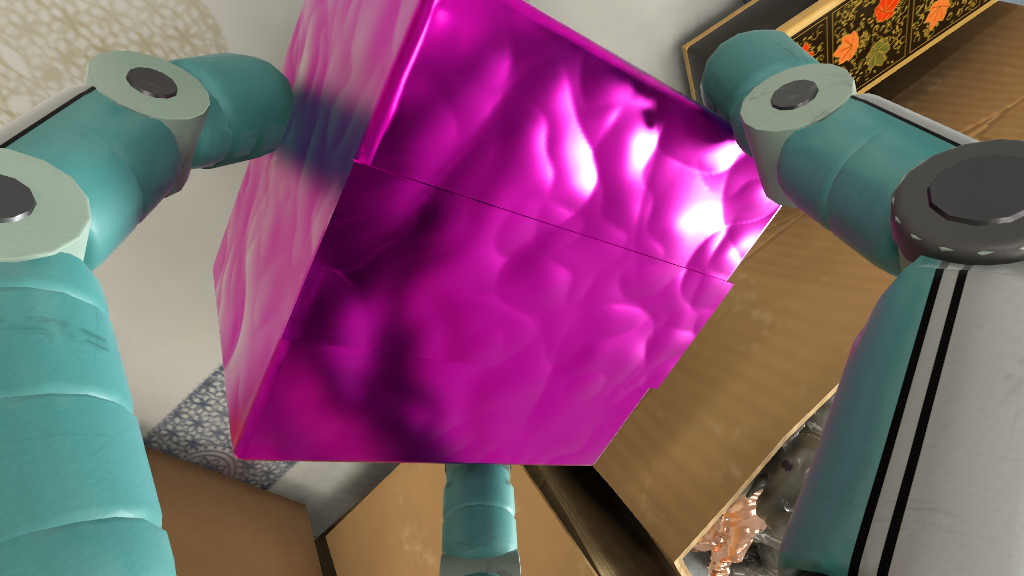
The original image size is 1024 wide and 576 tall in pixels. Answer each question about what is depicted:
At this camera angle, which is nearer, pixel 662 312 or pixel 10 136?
pixel 10 136

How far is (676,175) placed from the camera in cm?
10.6

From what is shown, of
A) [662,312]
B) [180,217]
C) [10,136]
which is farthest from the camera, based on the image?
[180,217]

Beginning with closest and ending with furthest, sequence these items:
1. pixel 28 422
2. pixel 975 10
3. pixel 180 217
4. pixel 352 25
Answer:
1. pixel 28 422
2. pixel 352 25
3. pixel 180 217
4. pixel 975 10

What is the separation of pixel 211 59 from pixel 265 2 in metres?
0.117

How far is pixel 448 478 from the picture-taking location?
153 millimetres

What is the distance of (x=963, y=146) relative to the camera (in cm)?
7.1

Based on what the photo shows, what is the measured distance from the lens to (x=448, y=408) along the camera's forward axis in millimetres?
116

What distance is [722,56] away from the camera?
0.360ft

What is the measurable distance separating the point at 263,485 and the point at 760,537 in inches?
11.61

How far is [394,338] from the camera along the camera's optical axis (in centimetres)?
10.0

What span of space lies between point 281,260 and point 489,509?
7.8cm

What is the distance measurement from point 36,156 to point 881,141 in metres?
0.103

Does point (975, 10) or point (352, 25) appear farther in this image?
point (975, 10)

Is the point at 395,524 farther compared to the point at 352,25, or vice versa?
the point at 395,524

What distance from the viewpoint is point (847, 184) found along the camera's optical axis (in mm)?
80

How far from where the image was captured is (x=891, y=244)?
0.075 meters

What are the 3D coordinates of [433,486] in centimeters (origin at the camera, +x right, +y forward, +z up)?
(-3.9, 30.3, -9.8)

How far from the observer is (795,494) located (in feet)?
0.800

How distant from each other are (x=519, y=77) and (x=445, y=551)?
10.7 cm

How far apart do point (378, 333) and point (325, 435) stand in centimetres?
2.3

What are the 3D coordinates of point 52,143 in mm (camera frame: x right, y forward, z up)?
(-55, 74, 17)

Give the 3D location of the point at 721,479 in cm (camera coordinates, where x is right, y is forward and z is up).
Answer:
(8.7, 25.7, -8.0)
